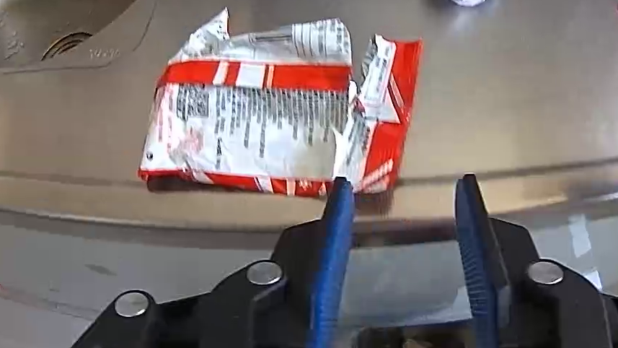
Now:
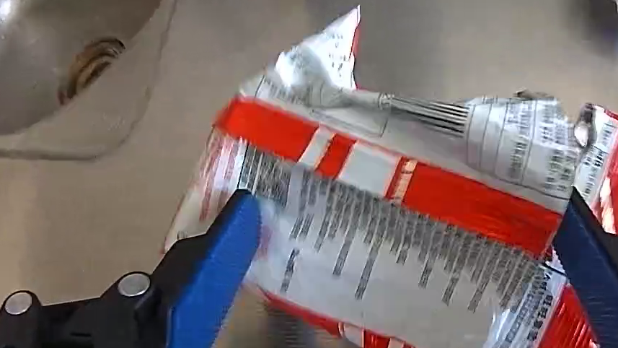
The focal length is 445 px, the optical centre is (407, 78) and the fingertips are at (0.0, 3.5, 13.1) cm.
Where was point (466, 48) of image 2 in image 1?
[352, 13]
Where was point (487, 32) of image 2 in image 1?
[368, 4]
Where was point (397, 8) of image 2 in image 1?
out of view
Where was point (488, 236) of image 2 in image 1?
[319, 91]
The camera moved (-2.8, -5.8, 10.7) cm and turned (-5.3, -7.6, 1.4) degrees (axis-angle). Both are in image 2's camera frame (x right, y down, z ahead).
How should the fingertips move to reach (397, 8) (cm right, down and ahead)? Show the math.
In image 1: out of view, so can't triangulate
Depth by eye ≈ 17.5 cm
Right of the camera = (x - centre x) · depth / focal length = (397 - 407) · 17.5 / 445 = -0.4 cm
Down from the camera = (y - centre y) · depth / focal length = (8 - 78) · 17.5 / 445 = -2.8 cm
Offset = (right, down, depth) - fingertips = (-0.4, -2.8, 17.5) - (0.0, 3.5, 13.1) = (-0.4, -6.3, 4.4) cm
Is that point where the fingertips would close? no
